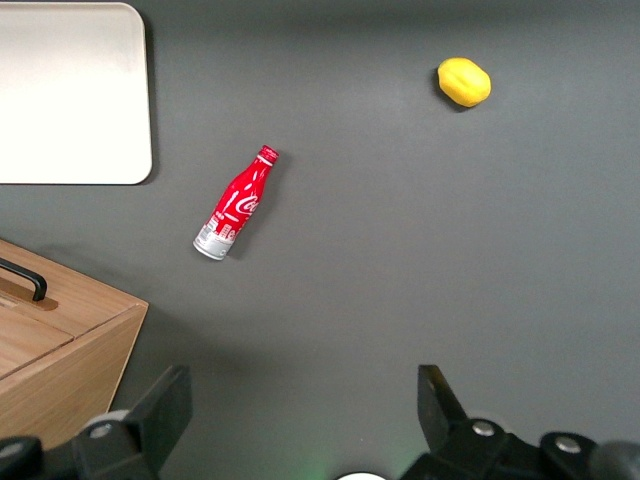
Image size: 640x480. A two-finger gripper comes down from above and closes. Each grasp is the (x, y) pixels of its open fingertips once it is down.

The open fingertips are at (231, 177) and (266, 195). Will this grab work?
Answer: Yes

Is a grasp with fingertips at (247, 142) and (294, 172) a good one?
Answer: No

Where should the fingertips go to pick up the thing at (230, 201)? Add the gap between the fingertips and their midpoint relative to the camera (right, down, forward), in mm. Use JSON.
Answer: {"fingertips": [[220, 188], [260, 214]], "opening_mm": 71, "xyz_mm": [-128, -59, 588]}

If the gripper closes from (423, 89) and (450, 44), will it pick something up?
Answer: No

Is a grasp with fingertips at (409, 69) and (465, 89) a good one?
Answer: No

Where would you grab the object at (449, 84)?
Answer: [[458, 56], [464, 113]]

